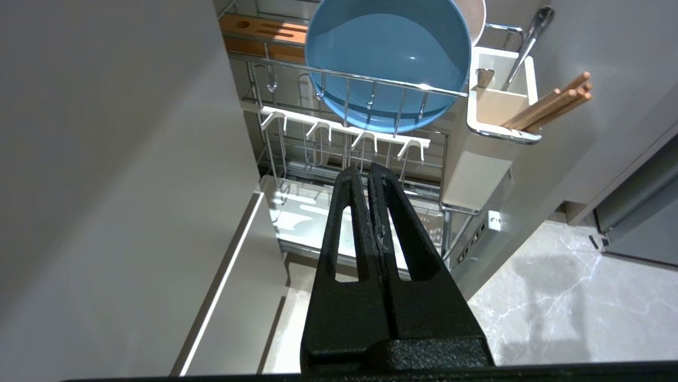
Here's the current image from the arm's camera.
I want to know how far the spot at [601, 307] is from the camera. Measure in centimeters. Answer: 85.4 cm
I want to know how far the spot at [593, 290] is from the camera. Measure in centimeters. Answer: 88.2 cm
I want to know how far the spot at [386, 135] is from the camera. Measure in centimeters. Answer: 49.6 cm
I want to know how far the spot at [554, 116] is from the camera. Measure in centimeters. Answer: 33.4 cm
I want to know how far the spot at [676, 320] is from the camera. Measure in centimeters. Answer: 82.6 cm
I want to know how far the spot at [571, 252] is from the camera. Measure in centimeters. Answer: 94.6 cm
